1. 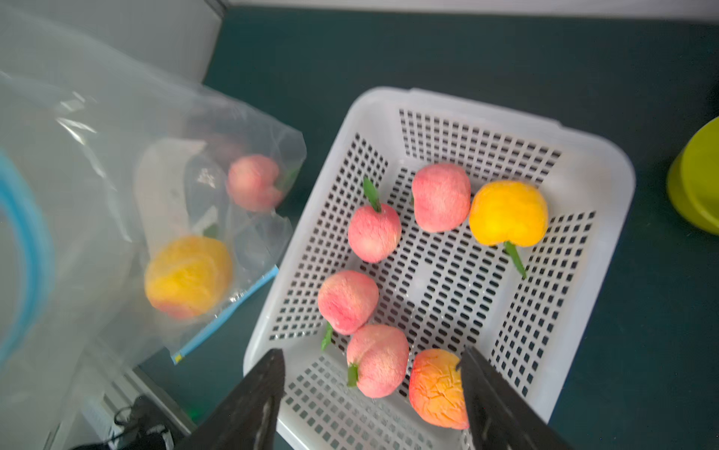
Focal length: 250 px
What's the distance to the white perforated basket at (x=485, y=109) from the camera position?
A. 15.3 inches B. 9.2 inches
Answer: B
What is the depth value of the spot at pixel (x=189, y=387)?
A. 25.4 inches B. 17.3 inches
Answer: B
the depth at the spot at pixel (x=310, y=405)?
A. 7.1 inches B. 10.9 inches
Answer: B
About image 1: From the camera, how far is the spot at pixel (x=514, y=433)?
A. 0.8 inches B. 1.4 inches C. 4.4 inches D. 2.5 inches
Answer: D
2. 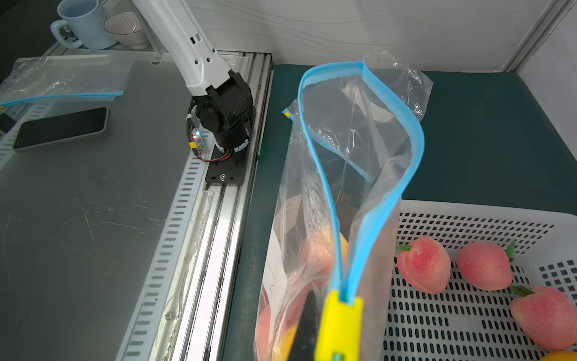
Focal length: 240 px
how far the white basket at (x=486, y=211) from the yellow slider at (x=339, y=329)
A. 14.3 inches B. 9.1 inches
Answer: A
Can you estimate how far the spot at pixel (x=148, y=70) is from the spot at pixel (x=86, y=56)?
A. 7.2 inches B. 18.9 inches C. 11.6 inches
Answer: A
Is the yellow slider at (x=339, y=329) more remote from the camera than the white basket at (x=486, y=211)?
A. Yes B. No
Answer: B
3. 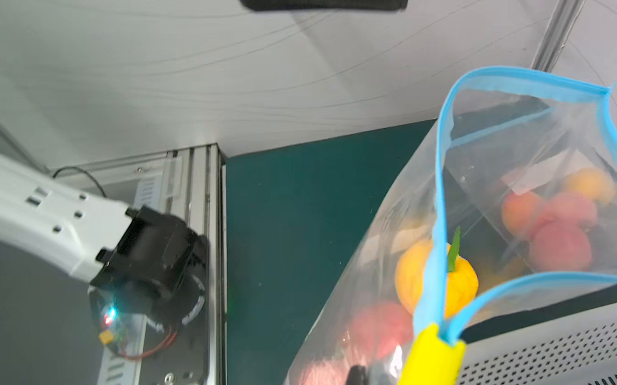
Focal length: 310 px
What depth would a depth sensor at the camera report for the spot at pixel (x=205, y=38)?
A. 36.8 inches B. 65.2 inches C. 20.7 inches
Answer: C
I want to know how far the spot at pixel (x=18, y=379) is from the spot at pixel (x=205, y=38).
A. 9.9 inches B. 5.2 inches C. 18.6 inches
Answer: C
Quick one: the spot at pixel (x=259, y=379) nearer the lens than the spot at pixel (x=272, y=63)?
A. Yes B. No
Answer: A
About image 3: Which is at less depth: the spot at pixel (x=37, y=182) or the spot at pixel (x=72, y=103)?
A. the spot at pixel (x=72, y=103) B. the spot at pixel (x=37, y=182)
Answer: B
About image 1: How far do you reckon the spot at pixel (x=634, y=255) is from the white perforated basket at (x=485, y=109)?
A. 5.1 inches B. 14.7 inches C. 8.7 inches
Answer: C
